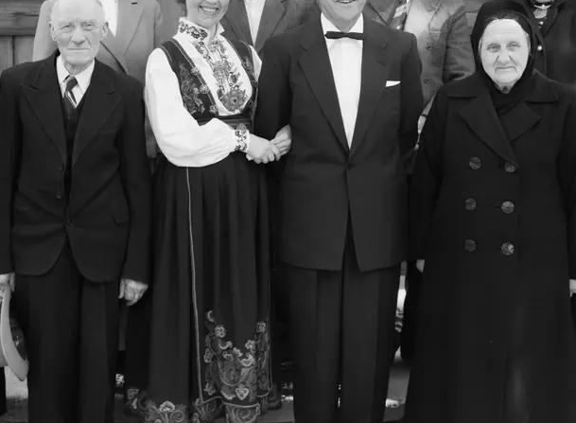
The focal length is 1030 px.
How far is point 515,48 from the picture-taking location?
3.66 metres

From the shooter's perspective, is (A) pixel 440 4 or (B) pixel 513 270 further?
(A) pixel 440 4

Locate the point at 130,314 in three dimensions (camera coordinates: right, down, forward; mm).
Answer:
(-618, 402, 4068)

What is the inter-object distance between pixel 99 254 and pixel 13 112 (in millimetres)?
616

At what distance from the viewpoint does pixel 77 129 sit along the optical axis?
380 centimetres

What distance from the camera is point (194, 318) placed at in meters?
3.97

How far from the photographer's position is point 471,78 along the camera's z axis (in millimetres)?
3805

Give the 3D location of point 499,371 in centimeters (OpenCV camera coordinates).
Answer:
(77, 58, 381)

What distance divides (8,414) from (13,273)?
3.92 feet

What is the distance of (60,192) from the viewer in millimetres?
3804

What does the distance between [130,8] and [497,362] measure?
2.17 metres

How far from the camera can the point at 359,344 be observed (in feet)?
13.0

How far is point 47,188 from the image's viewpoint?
3.80 meters

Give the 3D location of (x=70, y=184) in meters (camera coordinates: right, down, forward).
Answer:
(-0.81, -0.10, 3.82)

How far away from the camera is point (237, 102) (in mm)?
3917

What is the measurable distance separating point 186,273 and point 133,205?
0.33 m

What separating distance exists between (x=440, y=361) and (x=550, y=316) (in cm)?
44

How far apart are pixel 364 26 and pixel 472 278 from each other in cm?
103

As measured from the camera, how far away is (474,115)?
12.3ft

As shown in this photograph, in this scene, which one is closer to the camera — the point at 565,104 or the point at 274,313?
the point at 565,104
